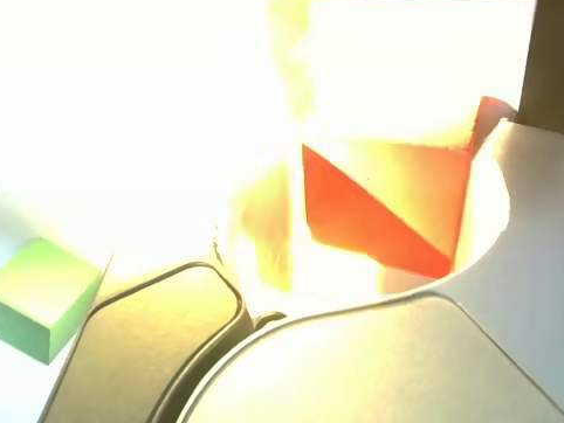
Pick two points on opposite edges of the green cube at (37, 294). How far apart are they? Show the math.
Physical span: about 5.2 cm
Endpoints: (9, 344), (62, 251)
Apparent span = sqrt((62 - 9)^2 + (344 - 251)^2) = 107 px
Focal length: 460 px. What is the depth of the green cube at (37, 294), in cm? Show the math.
Depth = focal length * physical span / apparent span = 460 * 5.2 / 107 = 22.4 cm
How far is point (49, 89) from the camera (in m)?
0.187
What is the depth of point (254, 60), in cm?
15.2
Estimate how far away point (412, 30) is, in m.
0.132
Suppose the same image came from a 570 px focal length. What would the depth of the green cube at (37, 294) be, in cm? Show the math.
Depth = focal length * physical span / apparent span = 570 * 5.2 / 107 = 27.7 cm
